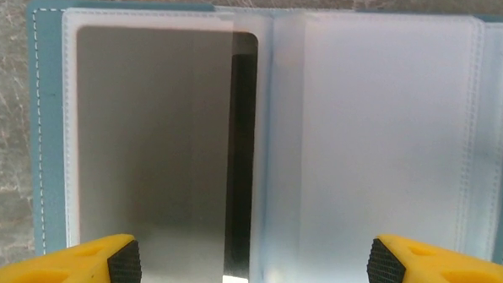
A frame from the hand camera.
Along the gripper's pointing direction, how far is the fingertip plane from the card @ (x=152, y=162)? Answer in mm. Only counting the approach direction, the card @ (x=152, y=162) is forward of the fingertip plane by 18 mm.
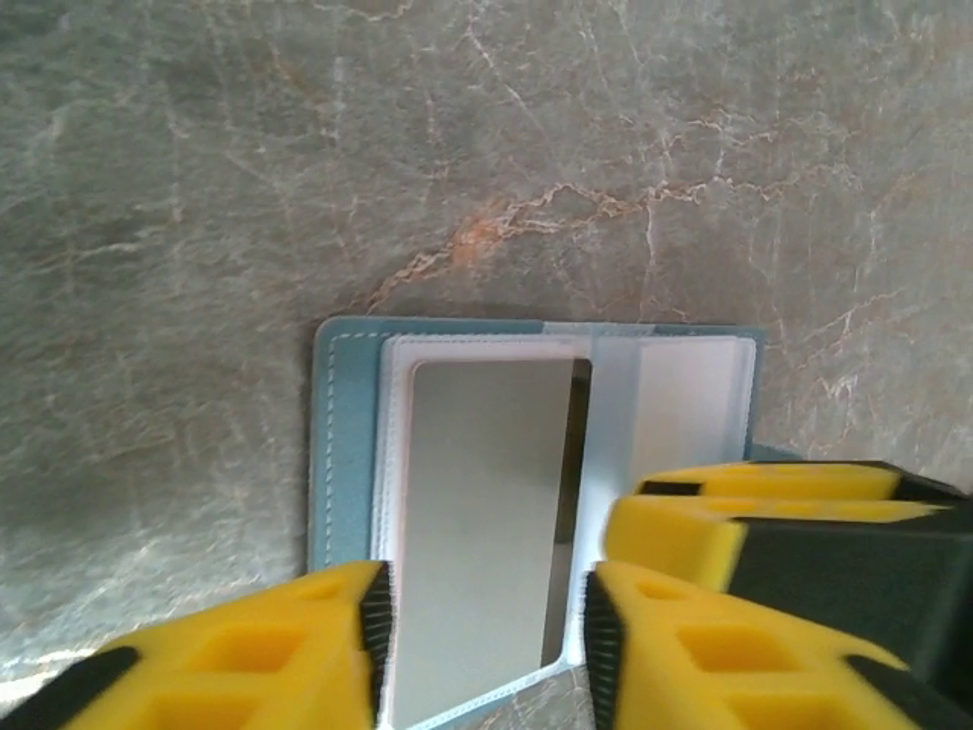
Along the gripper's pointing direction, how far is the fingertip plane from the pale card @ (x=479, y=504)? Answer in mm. Only counting the approach direction, the pale card @ (x=479, y=504) is forward of the fingertip plane by 43 mm.
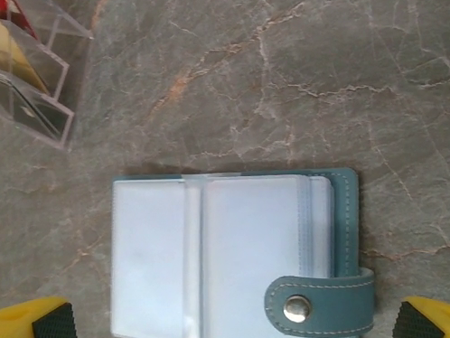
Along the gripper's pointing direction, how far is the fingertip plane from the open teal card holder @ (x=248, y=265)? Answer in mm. Only counting the approach direction, the open teal card holder @ (x=248, y=265) is forward of the fingertip plane by 68 mm.
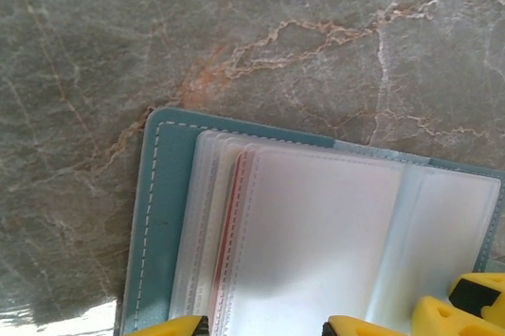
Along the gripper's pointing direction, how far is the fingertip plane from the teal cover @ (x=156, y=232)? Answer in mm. Only counting the approach direction, the teal cover @ (x=156, y=232) is forward of the fingertip plane by 19 mm.
